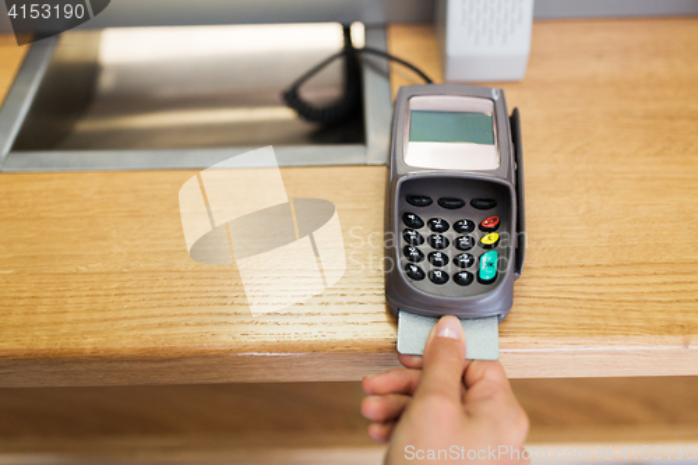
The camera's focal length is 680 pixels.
Input: Do you know how wide the card reader keypad seen at <451, 240> is? Use a full sentence.
Output: A gripper closing on the card reader keypad seen at <451, 240> needs an opening of about 6.8 centimeters.
Input: The payment terminal seen at <455, 204> less wide than 7.4 centimeters?
Output: No
Input: How wide is the terminal gray casing seen at <466, 190> where the fingers would close on it? Use a full sentence.
Output: The estimated width of the terminal gray casing seen at <466, 190> is 9.5 centimeters.
Input: What is the true 3D distance from the terminal gray casing seen at <466, 190> to the payment terminal seen at <455, 204>? Use a full sentence.
Output: The real-world distance between the terminal gray casing seen at <466, 190> and the payment terminal seen at <455, 204> is approximately 1.5 centimeters.
